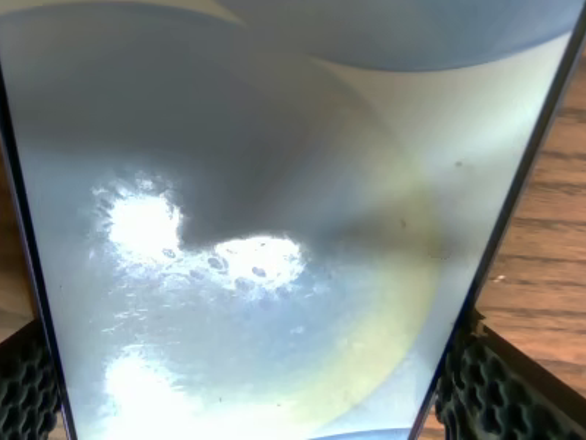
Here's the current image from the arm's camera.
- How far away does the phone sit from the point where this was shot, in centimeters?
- 6.5 cm.
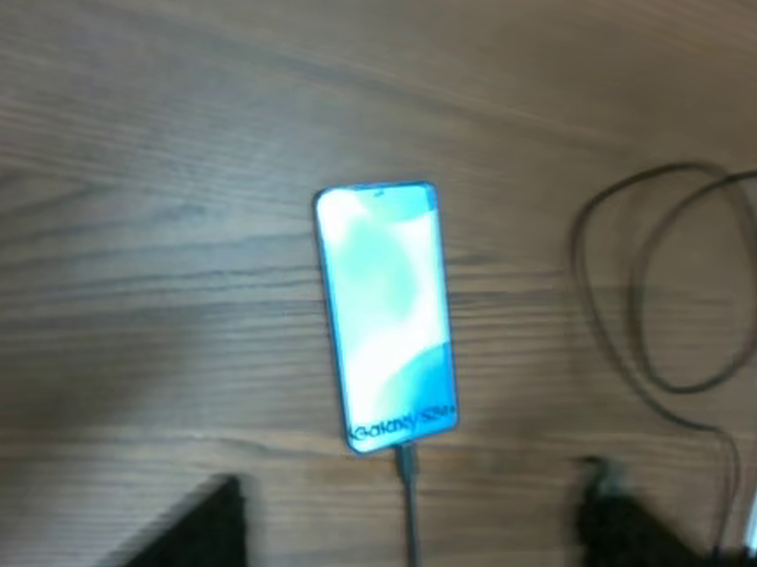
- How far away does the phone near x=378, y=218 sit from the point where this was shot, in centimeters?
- 33.5 cm.
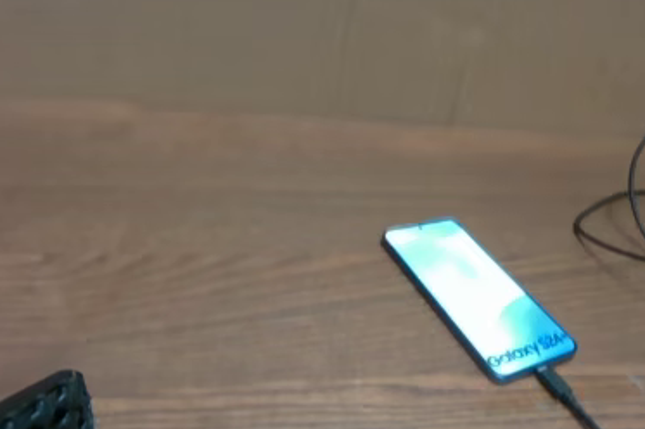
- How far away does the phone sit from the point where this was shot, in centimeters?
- 39.3 cm.
